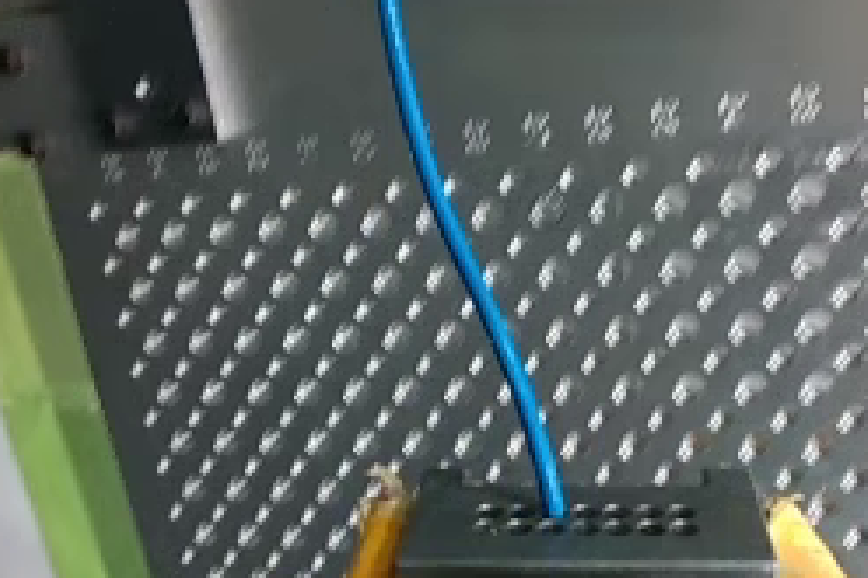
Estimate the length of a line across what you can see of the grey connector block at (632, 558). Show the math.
True size ≈ 4.0 cm
Edges: (400, 558), (775, 558)
Apparent size = 775 - 400 = 375 px
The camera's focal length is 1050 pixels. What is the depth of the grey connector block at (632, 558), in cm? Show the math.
Depth = focal length × true size / apparent size = 1050 × 4.0 / 375 = 11.2 cm
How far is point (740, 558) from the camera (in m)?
0.111
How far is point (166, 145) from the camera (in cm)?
35.6
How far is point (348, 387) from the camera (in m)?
0.372
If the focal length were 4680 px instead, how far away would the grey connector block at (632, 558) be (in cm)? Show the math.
Depth = focal length × true size / apparent size = 4680 × 4.0 / 375 = 49.9 cm
